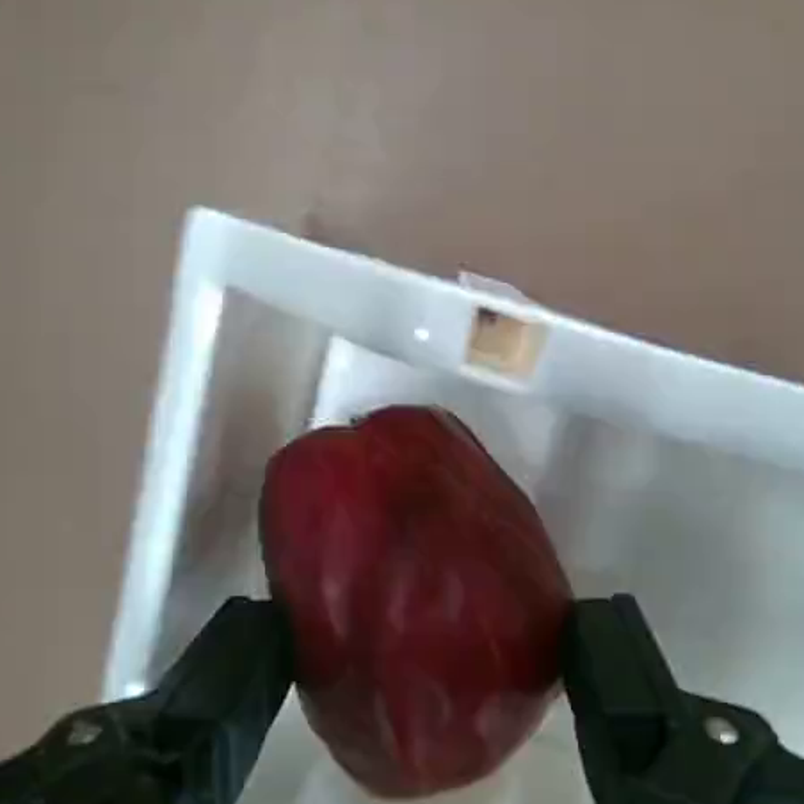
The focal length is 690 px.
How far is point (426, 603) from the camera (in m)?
0.119
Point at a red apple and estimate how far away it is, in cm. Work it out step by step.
Pixel: (415, 596)
Edge pixels: (360, 419), (482, 776)
Apparent span = sqrt((482 - 360)^2 + (776 - 419)^2) = 377 px
Physical span: about 7.1 cm
Distance from the camera = focal length * physical span / apparent span = 690 * 7.1 / 377 = 13.0 cm
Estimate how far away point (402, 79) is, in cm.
18.7
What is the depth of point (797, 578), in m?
0.217
